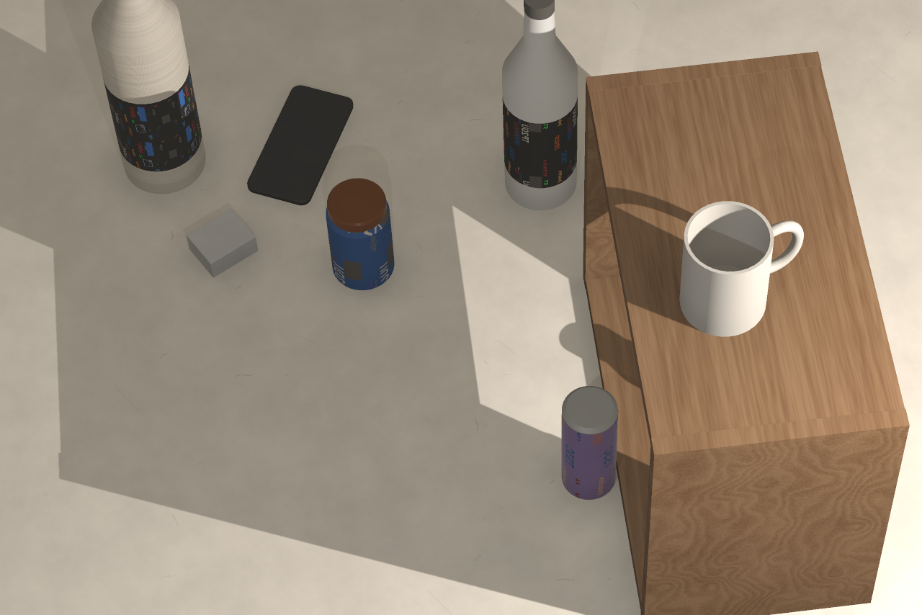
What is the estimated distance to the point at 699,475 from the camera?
7.373 ft

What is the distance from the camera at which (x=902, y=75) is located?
2.838m

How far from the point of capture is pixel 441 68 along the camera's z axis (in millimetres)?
2863

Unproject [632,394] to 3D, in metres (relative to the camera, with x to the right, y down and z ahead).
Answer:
(0.171, 0.086, 2.608)

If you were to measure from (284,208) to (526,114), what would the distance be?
0.304 metres

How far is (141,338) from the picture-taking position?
105.57 inches

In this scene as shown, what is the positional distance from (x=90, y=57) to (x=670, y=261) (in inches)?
33.63

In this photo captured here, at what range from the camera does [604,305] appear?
2666 millimetres

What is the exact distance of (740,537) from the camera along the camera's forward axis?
2.350 m

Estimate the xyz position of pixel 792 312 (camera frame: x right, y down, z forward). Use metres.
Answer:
(0.289, 0.004, 2.283)

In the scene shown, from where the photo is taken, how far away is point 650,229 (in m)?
2.336

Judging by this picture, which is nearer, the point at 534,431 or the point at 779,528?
the point at 779,528

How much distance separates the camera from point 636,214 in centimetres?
234.5

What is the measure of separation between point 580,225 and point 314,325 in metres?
0.300

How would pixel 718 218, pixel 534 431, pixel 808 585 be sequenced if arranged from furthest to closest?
pixel 534 431
pixel 808 585
pixel 718 218

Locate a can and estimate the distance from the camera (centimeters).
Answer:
(589, 442), 246.5 centimeters

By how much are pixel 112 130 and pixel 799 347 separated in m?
0.904

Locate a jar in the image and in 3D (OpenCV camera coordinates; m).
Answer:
(359, 234), at (-0.101, -0.073, 2.620)

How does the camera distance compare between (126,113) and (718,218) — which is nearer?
(718,218)
